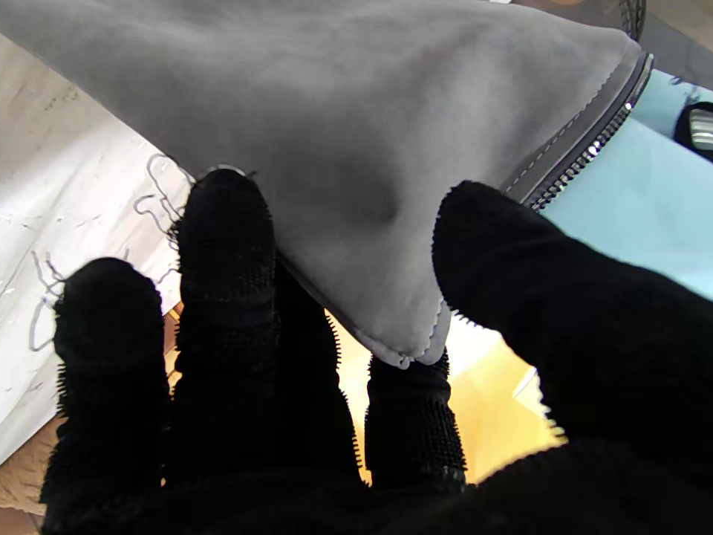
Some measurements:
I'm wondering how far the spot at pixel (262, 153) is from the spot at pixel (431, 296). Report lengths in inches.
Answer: Around 2.5 in.
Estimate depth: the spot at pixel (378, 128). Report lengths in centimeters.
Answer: Around 11.5 cm.
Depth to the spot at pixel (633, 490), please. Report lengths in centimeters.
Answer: Around 4.7 cm.
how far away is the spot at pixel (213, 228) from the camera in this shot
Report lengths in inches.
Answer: Around 2.7 in.
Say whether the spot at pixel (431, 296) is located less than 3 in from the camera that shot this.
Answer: No.
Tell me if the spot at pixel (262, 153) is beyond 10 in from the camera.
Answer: No.
